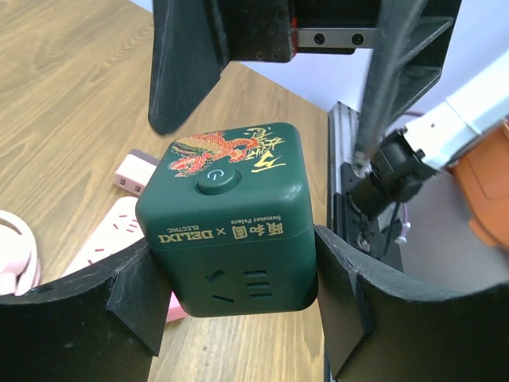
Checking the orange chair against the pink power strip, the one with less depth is the pink power strip.
